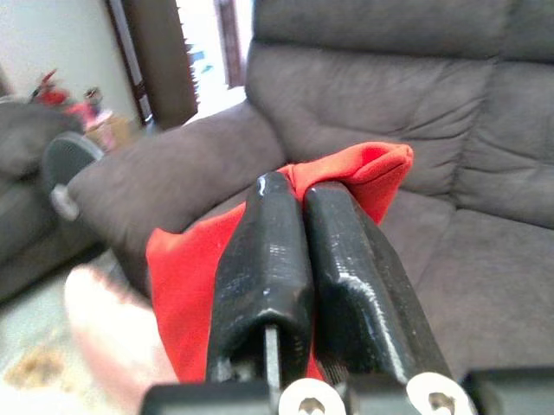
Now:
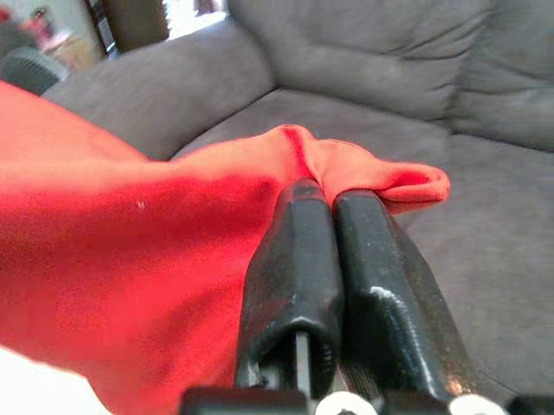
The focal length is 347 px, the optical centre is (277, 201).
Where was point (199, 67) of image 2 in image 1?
[216, 147]
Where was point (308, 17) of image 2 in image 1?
[316, 102]
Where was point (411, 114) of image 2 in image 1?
[416, 189]
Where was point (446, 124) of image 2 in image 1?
[449, 199]
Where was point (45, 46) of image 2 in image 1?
[89, 125]
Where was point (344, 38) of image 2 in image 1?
[350, 120]
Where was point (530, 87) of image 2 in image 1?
[528, 167]
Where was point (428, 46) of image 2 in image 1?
[427, 127]
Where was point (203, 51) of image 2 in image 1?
[221, 132]
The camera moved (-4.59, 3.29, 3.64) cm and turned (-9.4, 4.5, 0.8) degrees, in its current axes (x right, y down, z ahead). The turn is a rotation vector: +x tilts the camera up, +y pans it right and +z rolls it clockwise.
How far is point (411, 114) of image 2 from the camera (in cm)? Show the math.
In image 1: (416, 189)
Lens distortion: small
Without the rotation = (416, 189) rotated by (9.4, -4.5, -0.8) degrees = (387, 131)
Parallax in x = 387 - 411 = -24 px
Pixels from centre = 387 - 277 = 110 px
Depth = (focal length × move right - pixels from centre × move ahead) / parallax = (347 × (-4.59) - 110 × 3.64) / (-24) = (-1592.73 - 400.4) / (-24) = -1993.13 / (-24) = 83.0 cm
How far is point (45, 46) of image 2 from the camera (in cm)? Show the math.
In image 1: (89, 125)
Lens distortion: small
Without the rotation = (89, 125) rotated by (9.4, -4.5, -0.8) degrees = (39, 60)
Parallax in y = 60 - 46 = 14 px
Pixels from centre = 60 - 201 = -141 px
Depth = (focal length × move down - pixels from centre × move ahead) / parallax = (347 × 3.29 - (-141) × 3.64) / 14 = (1141.63 - (-513.24)) / 14 = 1654.87 / 14 = 118.2 cm
